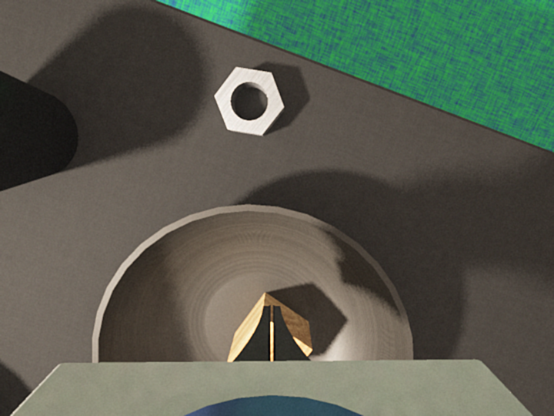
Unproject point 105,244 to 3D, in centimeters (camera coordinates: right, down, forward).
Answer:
(-10.6, 2.2, 22.5)

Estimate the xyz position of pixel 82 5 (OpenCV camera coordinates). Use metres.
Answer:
(-0.108, -0.113, 0.205)

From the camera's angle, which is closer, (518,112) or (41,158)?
(41,158)

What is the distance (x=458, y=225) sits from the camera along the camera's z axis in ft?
0.718

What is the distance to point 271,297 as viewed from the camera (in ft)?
0.727

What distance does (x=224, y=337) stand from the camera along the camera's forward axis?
0.228 meters

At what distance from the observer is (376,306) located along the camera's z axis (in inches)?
7.80

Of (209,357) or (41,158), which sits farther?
(209,357)

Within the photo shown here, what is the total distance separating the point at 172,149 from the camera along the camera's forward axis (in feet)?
0.707

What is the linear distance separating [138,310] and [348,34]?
80.6 cm

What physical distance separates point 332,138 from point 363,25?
734 mm

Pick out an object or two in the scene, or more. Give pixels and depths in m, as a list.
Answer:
- bowl (228,276): 0.222 m
- nut (240,84): 0.194 m

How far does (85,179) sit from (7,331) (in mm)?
113

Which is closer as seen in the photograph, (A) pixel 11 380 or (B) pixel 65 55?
(B) pixel 65 55

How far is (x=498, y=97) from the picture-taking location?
2.764 feet

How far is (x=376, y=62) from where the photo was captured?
83.7 cm

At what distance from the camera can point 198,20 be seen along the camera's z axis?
0.671ft

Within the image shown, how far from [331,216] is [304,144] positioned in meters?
0.045
